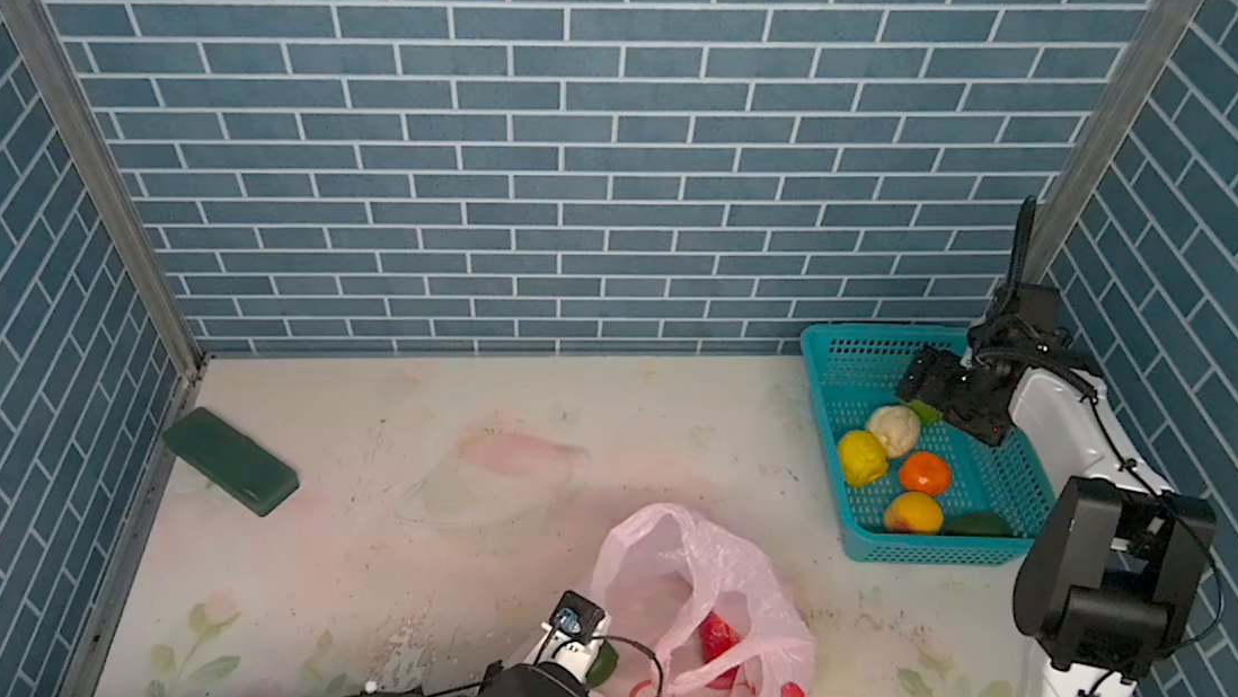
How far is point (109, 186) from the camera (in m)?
1.027
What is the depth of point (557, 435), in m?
1.158
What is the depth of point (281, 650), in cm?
94.2
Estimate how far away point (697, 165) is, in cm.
103.1
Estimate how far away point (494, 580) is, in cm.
101.0
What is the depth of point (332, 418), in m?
1.162
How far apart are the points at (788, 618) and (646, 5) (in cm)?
65.1
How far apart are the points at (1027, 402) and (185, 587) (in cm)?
93.0
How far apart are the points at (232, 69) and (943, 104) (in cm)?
82.1
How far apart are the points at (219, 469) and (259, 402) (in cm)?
13.7
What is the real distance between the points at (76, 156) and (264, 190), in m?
0.213
